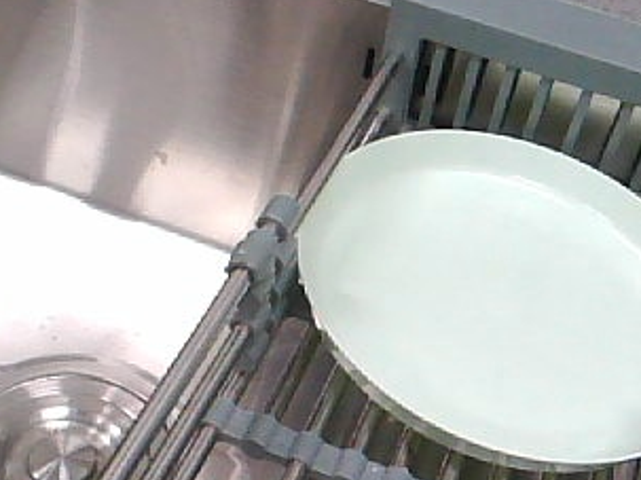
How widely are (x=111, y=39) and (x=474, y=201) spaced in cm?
21.0

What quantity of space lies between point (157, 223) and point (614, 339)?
0.948ft

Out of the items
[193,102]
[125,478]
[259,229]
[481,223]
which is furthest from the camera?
[193,102]

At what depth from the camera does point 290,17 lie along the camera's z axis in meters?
0.501

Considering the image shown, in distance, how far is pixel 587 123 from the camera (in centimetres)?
47.2

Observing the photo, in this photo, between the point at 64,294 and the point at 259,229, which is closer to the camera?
the point at 259,229

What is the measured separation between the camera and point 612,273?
1.456 ft

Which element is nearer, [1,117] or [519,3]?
[519,3]

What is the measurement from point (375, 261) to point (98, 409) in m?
0.173

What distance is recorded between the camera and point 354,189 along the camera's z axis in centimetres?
43.4

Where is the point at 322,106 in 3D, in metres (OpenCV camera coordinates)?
(0.001, -0.065, 0.520)

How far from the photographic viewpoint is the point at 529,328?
16.32 inches

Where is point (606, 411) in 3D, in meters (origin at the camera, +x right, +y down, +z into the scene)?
(0.105, 0.063, 0.383)

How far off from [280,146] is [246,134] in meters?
0.020

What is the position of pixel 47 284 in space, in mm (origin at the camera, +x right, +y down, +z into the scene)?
(-147, 25, 575)

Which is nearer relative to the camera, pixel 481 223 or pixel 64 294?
pixel 481 223

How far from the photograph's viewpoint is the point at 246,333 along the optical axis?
0.354 metres

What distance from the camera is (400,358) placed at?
15.35 inches

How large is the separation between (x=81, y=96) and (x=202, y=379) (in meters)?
0.286

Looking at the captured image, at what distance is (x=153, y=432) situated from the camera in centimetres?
30.6

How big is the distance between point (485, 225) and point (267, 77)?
13.9cm

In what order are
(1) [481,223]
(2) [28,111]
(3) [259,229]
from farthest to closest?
(2) [28,111] → (1) [481,223] → (3) [259,229]

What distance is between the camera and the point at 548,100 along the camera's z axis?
47.2 centimetres
